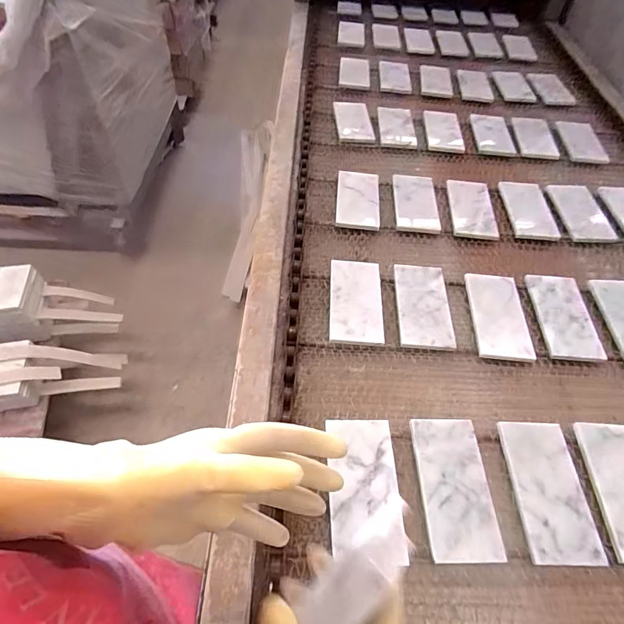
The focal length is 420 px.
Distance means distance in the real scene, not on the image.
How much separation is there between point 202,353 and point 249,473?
53.54 inches

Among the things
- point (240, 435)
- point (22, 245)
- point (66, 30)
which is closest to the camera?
point (240, 435)

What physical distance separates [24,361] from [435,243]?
1095 mm

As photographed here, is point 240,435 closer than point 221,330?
Yes

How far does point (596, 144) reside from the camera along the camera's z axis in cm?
99.0

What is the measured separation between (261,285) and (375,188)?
337 millimetres

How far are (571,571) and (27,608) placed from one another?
0.523 meters

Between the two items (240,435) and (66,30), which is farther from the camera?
(66,30)

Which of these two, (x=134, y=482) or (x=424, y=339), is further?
(x=424, y=339)

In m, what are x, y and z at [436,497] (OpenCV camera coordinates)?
(0.143, 0.211, 0.476)

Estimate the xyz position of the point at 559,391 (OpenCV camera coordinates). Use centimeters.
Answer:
(35.5, 11.3, 59.8)

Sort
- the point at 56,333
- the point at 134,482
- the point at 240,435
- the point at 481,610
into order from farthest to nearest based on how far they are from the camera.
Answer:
1. the point at 56,333
2. the point at 481,610
3. the point at 240,435
4. the point at 134,482

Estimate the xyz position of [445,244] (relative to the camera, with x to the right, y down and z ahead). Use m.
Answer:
(0.247, -0.124, 0.770)

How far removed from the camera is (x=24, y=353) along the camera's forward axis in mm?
1142

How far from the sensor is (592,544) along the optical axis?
1.506 feet

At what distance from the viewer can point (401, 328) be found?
620 millimetres

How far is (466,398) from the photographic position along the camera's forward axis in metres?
0.583

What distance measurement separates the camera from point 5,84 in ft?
4.279

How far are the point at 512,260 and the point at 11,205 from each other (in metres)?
1.865

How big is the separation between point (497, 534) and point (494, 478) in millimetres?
77

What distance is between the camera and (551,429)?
539 mm

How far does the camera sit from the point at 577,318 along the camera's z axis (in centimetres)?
64.9

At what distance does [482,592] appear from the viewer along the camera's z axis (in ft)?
1.470
